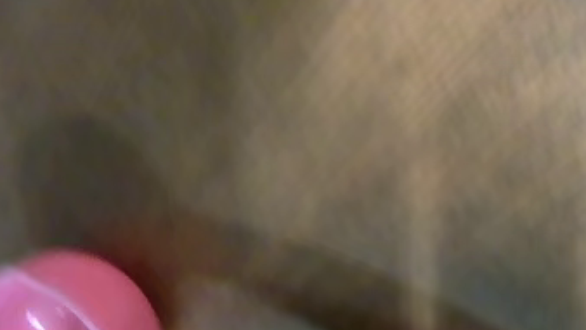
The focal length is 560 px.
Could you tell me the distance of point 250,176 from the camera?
0.125 metres

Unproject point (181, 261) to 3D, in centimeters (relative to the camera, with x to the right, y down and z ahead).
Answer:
(-2.6, 2.3, 14.0)

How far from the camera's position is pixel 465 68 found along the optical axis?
0.324ft

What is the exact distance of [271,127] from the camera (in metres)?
0.120

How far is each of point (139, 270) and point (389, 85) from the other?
0.080 meters

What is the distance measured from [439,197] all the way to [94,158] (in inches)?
3.28

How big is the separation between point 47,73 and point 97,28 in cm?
1.9

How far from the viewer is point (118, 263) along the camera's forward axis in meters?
0.149

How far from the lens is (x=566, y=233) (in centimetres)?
9.7

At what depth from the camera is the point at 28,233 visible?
16.0cm

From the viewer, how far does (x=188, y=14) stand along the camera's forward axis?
0.399ft

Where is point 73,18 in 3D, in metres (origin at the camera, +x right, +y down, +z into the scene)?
(-0.047, -0.031, 0.135)

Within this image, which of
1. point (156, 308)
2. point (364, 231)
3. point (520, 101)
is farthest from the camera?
point (156, 308)

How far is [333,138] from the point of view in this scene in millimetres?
114

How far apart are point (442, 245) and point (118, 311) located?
7.5 centimetres

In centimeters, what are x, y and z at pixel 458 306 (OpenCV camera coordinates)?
(3.4, 2.9, 11.1)

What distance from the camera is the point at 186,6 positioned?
0.121 metres

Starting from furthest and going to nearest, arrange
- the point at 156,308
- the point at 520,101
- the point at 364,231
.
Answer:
the point at 156,308 > the point at 364,231 > the point at 520,101

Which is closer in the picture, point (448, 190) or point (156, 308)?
point (448, 190)

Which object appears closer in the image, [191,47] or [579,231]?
[579,231]

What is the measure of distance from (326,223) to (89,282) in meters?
0.057

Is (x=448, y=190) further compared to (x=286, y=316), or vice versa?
(x=286, y=316)
